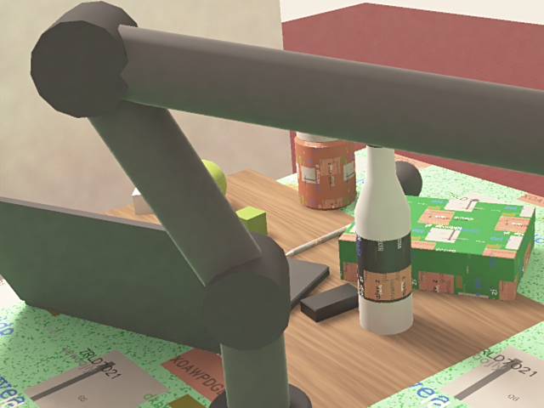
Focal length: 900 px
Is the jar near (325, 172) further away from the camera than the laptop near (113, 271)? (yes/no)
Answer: yes
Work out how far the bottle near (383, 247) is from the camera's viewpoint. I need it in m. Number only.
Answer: 0.96
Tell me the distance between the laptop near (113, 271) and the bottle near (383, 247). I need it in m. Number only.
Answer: 0.29
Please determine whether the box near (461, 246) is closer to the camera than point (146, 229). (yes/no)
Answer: no
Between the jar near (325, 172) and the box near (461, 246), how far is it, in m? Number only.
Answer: 0.30
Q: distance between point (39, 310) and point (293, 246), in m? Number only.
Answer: 0.35
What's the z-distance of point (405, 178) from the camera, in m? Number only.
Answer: 1.29
